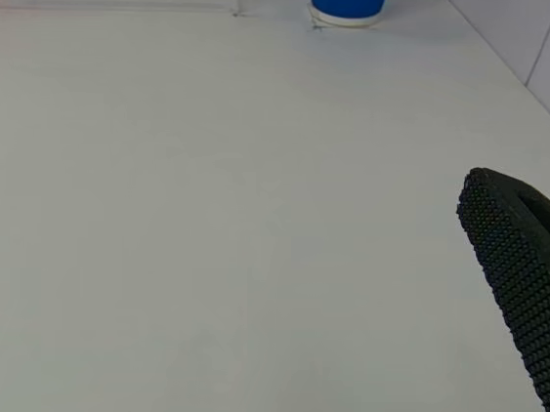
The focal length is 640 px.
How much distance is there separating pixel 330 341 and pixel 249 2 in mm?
372

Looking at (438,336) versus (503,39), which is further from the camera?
(503,39)

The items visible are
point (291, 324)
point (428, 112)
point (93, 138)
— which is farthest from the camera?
point (428, 112)

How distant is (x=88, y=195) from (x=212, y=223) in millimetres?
69

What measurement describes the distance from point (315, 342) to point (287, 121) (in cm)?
17.9

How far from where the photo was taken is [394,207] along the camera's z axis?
1.169ft

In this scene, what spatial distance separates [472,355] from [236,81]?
249 millimetres

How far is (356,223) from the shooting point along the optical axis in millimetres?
342

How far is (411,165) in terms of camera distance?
389mm

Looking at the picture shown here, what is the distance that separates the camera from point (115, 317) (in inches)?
10.58

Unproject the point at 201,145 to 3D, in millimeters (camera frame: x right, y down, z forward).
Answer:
(-45, -36, 381)

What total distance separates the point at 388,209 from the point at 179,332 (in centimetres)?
14.2

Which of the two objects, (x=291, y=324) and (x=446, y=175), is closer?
(x=291, y=324)

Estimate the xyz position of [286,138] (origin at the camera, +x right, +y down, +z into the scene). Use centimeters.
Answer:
(0.5, -4.1, 39.8)

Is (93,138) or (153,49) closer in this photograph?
(93,138)

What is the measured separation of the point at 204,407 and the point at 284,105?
238 millimetres

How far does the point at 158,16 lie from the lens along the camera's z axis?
0.52 meters

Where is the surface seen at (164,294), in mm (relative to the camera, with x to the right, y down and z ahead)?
(-50, 40, 283)

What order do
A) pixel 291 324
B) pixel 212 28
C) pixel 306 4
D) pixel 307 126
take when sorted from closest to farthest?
pixel 291 324, pixel 307 126, pixel 212 28, pixel 306 4

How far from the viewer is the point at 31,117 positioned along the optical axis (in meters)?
0.38

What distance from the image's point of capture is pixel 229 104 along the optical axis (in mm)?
422

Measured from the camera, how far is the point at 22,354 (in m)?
0.25

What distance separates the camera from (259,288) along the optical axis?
0.29m
